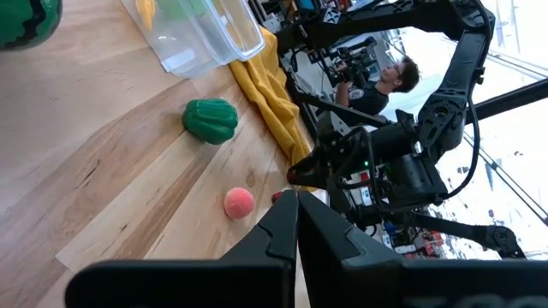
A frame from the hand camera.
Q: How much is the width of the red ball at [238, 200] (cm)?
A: 3.2 cm
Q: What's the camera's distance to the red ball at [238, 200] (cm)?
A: 30.1 cm
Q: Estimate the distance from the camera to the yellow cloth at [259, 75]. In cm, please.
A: 50.3 cm
